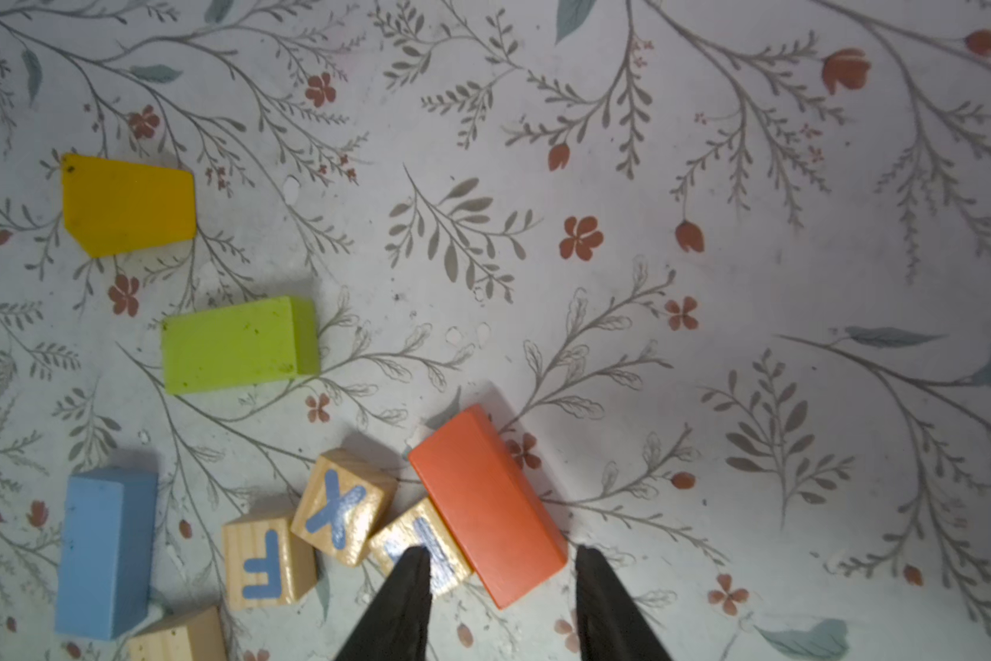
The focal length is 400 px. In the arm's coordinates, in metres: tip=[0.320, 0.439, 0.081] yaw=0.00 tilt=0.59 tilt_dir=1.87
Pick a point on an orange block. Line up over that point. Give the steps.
Orange block: at (486, 502)
Going straight down, the gripper lands at: (521, 514)
Offset right in the image ≈ -0.012 m
Offset up in the image ≈ 0.003 m
Image right, in the arm's axes = (cos(yaw), sin(yaw)) = (cos(0.00), sin(0.00)) = (1.000, 0.000)
Image up, in the arm's axes = (-sin(yaw), cos(yaw)) = (0.000, 1.000)
Move = offset right × image right + offset up × image up = -0.012 × (1.000, 0.000) + 0.003 × (0.000, 1.000) = (-0.012, 0.003) m
New position = tip + move = (0.320, 0.439) + (-0.012, 0.003) = (0.308, 0.442) m
Distance to move = √((-0.012)² + 0.003²) = 0.012 m
Lined up to begin with (within 0.02 m)? 0.012 < 0.02, so yes
